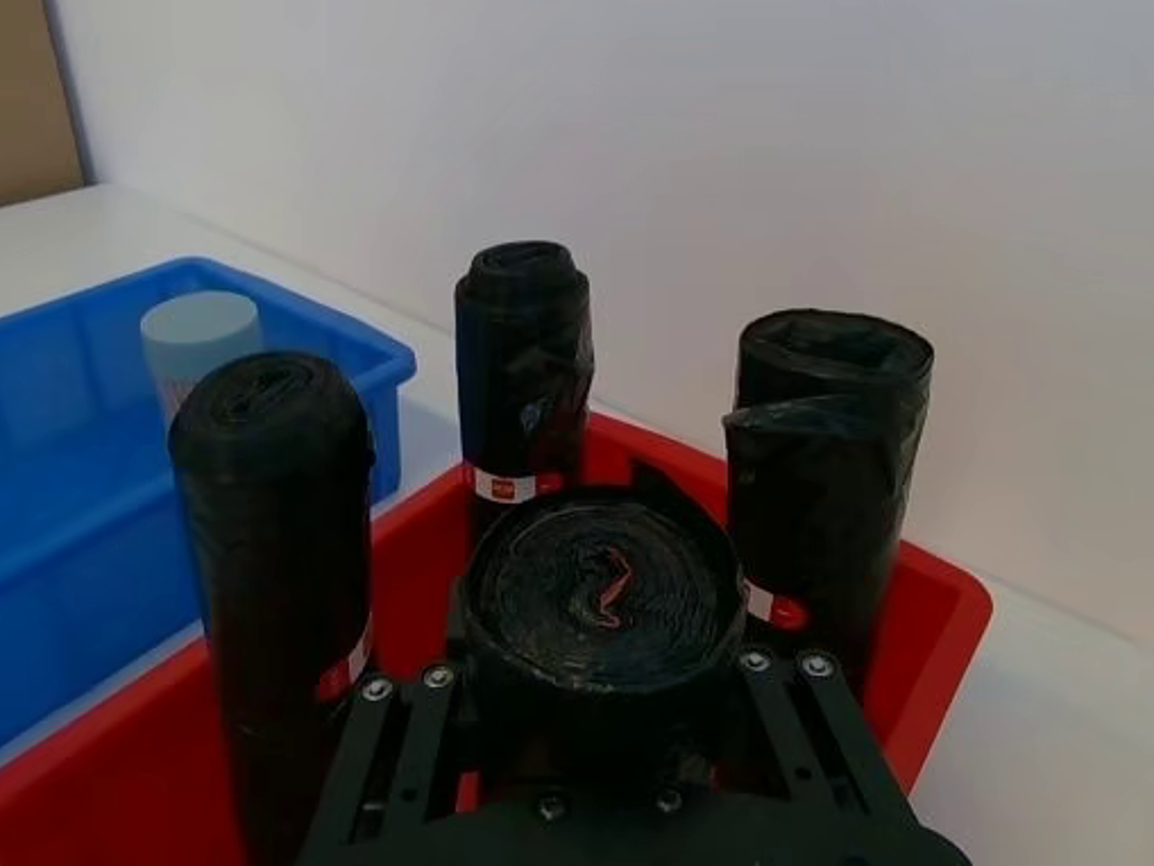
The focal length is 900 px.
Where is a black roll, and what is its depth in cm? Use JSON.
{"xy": [268, 436], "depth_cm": 18.1}
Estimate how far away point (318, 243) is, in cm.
61.7
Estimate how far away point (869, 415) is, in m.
0.21
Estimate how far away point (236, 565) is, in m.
0.19
